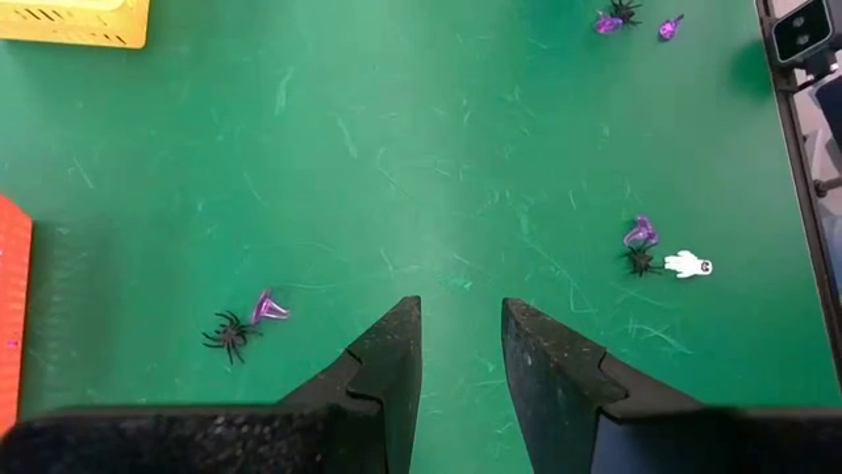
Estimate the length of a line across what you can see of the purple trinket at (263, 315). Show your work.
Real size ≈ 2.0 cm
Opposite edges: (254, 324), (277, 303)
Size in the image = √((277 - 254)² + (324 - 303)²) = 31 px
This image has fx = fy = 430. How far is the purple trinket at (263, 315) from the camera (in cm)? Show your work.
Distance = focal length × real size / size in the image = 430 × 2.0 / 31 = 27.7 cm
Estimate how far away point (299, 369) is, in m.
0.272
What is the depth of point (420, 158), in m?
0.317
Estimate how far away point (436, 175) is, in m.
0.316
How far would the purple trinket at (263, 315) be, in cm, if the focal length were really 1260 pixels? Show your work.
Distance = focal length × real size / size in the image = 1260 × 2.0 / 31 = 81.3 cm
